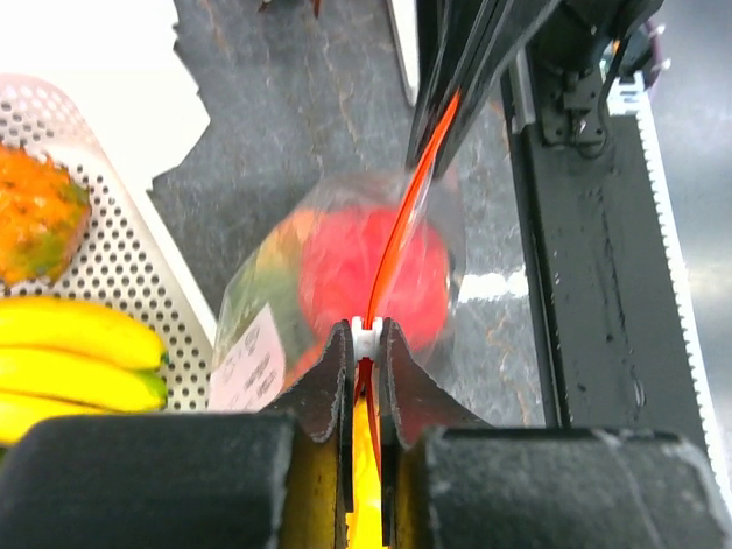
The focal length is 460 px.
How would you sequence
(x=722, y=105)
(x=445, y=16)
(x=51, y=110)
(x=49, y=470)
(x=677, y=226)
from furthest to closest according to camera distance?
(x=722, y=105)
(x=677, y=226)
(x=51, y=110)
(x=445, y=16)
(x=49, y=470)

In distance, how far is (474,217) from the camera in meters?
0.416

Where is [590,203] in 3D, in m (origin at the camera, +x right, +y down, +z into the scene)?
(0.209, -0.066, 0.420)

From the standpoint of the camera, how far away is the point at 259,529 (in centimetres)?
3.2

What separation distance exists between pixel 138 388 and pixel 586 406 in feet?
1.147

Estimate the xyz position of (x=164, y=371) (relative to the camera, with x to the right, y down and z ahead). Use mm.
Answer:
(-163, 78, 371)

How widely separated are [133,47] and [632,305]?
0.511 meters

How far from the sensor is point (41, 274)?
1.105 ft

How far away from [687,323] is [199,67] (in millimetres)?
511

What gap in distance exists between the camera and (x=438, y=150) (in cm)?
14.1

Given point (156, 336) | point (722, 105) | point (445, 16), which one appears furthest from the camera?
point (722, 105)

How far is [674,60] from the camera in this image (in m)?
0.462

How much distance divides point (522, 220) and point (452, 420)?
0.379 meters

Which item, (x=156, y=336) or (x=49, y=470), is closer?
(x=49, y=470)

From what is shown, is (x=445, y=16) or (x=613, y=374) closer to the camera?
(x=445, y=16)

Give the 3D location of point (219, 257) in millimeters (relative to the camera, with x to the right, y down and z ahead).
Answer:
(-127, -15, 398)

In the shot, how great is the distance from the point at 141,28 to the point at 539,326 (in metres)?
0.456

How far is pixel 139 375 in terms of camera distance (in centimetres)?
31.4

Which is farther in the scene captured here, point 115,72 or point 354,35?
point 354,35

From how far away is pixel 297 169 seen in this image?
1.378ft

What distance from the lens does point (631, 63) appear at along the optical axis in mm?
458

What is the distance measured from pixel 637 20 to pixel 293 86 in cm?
29.5

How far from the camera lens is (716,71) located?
460 mm
